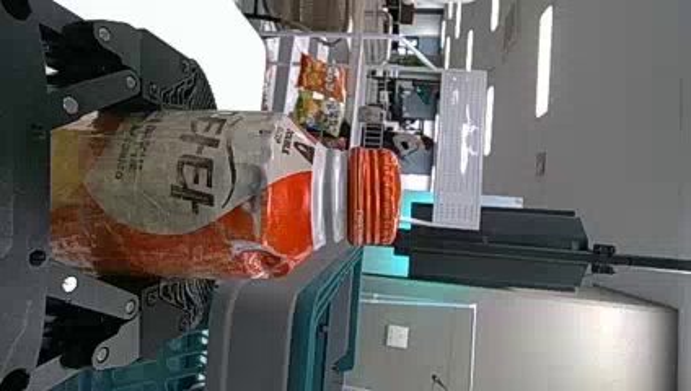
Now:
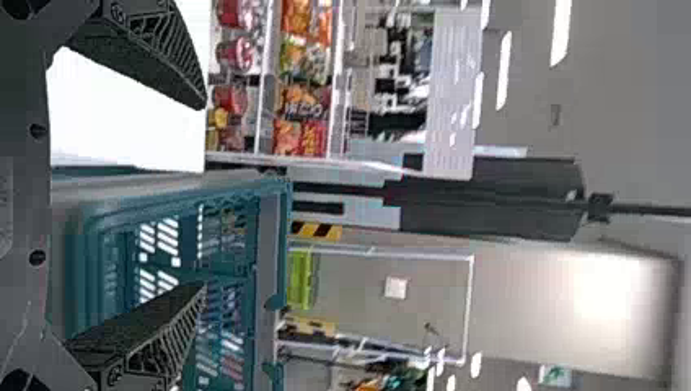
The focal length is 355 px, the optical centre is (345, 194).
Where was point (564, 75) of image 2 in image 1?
[548, 127]
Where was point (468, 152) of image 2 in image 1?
[476, 204]
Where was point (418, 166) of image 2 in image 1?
[427, 217]
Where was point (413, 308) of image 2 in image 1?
[416, 359]
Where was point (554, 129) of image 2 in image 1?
[541, 179]
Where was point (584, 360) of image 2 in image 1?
out of view
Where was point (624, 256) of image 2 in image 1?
[622, 305]
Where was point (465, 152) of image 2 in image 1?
[472, 204]
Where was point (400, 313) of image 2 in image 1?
[403, 364]
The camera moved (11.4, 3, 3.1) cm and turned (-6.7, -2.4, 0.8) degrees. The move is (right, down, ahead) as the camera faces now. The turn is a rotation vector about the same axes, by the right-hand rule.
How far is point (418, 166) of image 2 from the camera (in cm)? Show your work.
Same point in image 1: (427, 217)
Lens distortion: small
With the camera's turn undone = (427, 217) rotated by (6.7, 2.4, -0.8) degrees = (443, 174)
Disparity in x = 443 - 418 = 25 px
Pixels from centre = 443 - 345 = 98 px
Depth = (focal length * move right - pixels from centre * move ahead) / disparity = (355 * 11.4 - 98 * 3.1) / 25 = (4047 - 303.8) / 25 = 3743.2 / 25 = 149.7 cm
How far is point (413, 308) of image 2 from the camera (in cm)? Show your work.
Same point in image 1: (416, 359)
Lens distortion: small
With the camera's turn undone = (416, 359) rotated by (6.7, 2.4, -0.8) degrees = (430, 311)
Disparity in x = 430 - 413 = 17 px
Pixels from centre = 430 - 345 = 85 px
Depth = (focal length * move right - pixels from centre * move ahead) / disparity = (355 * 11.4 - 85 * 3.1) / 17 = (4047 - 263.5) / 17 = 3783.5 / 17 = 222.6 cm
